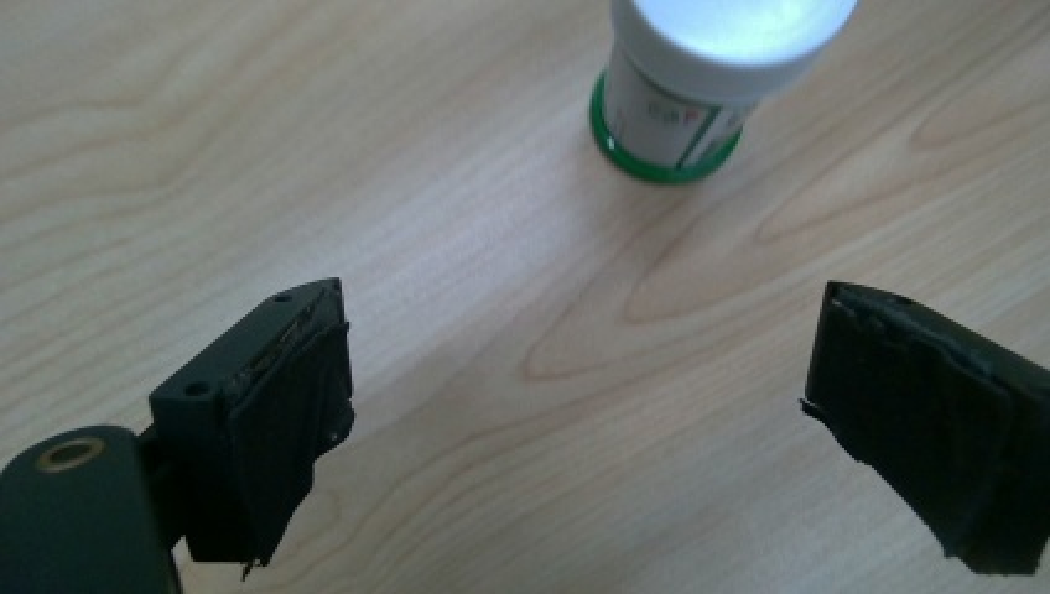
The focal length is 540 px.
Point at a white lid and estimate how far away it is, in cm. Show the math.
Pixel: (724, 50)
Edge pixels: (625, 51), (818, 51)
Apparent size = 818 - 625 = 193 px
Real size ≈ 3.0 cm
Depth = focal length * real size / apparent size = 540 * 3.0 / 193 = 8.4 cm
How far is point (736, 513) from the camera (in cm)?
12.2
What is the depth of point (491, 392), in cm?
12.8
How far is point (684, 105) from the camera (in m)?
0.098
